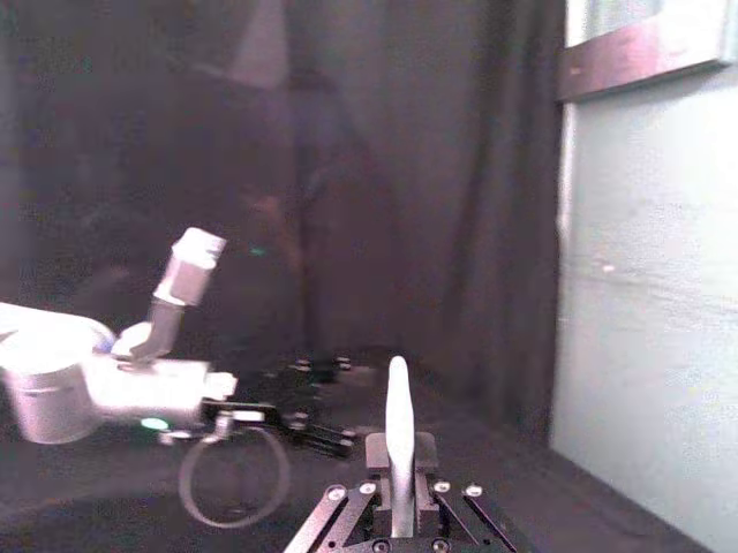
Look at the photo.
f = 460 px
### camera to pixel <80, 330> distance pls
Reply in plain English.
Relative to the camera, pixel <80, 330> sits at a depth of 39.8 cm.

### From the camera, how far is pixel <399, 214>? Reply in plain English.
In this image, the depth of pixel <399, 214> is roughly 87.7 cm.

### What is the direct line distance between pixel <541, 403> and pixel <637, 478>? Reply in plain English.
distance from pixel <541, 403> to pixel <637, 478> is roughly 19.4 cm

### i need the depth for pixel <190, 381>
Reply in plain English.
Looking through the camera, pixel <190, 381> is about 38.2 cm away.

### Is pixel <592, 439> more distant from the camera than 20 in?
Yes.

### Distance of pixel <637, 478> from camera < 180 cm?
Yes.

